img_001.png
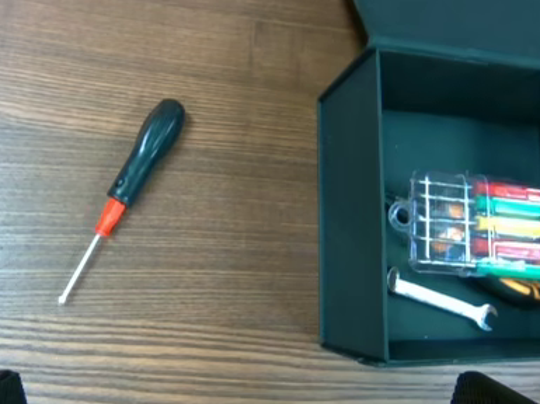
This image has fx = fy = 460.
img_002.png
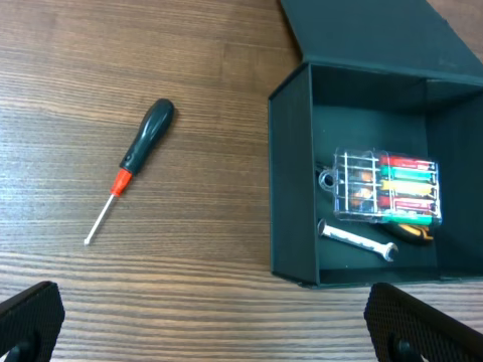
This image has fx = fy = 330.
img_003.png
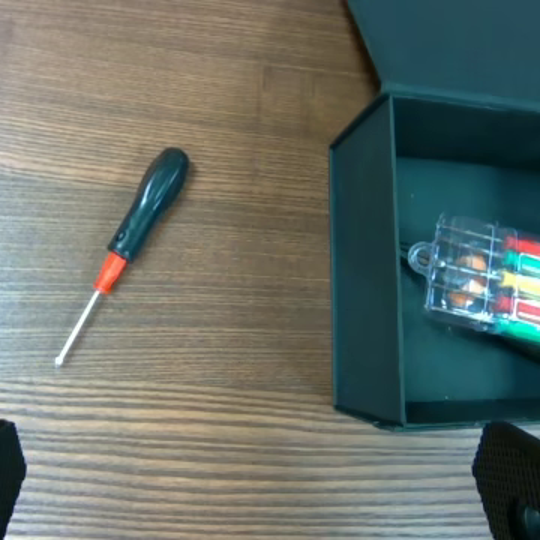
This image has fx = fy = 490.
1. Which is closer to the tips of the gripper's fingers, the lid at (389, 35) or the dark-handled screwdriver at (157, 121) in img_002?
dark-handled screwdriver
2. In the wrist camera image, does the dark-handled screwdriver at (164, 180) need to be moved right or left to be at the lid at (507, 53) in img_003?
right
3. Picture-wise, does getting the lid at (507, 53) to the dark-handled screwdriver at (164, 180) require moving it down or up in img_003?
down
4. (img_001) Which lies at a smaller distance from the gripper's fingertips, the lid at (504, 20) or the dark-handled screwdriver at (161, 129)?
dark-handled screwdriver
